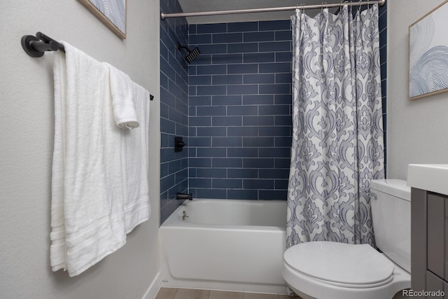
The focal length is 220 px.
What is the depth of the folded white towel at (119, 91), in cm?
91.0
